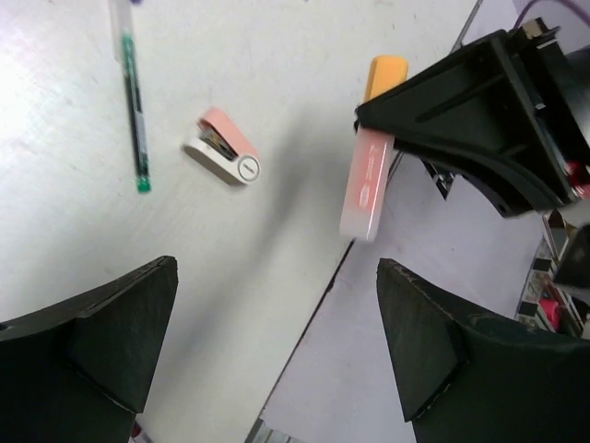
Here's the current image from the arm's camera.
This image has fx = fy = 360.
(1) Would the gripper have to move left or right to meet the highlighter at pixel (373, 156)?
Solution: Easy: right.
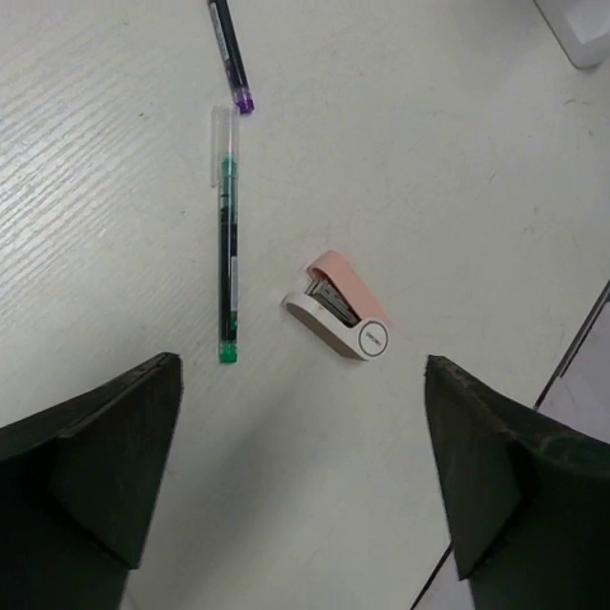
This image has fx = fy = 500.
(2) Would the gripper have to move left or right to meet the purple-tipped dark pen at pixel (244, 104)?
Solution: Easy: left.
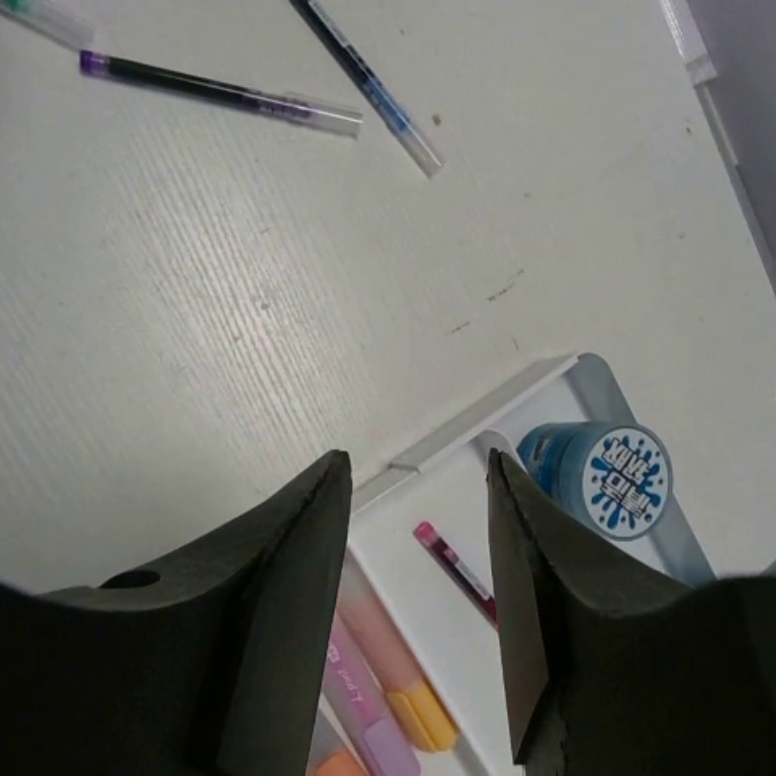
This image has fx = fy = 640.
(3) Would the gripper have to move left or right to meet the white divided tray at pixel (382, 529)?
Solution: Easy: left.
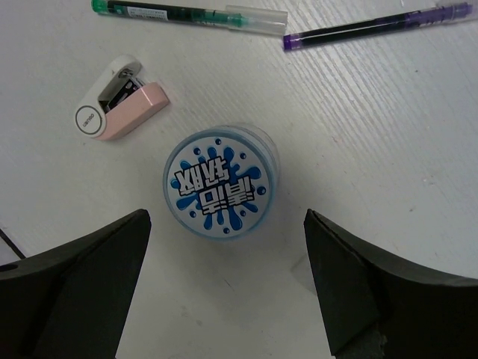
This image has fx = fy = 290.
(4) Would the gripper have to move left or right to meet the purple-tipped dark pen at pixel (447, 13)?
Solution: Easy: right.
